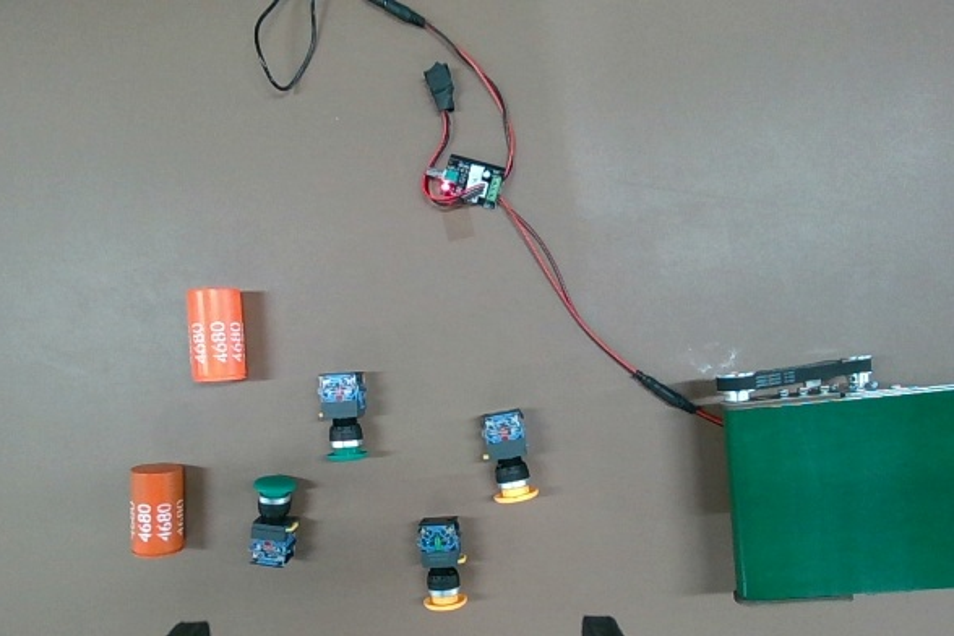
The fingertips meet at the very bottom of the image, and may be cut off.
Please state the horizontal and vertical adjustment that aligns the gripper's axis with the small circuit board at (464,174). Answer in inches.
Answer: Right by 1.2in, up by 8.5in
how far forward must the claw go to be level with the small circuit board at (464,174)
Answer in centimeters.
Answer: 38.4cm
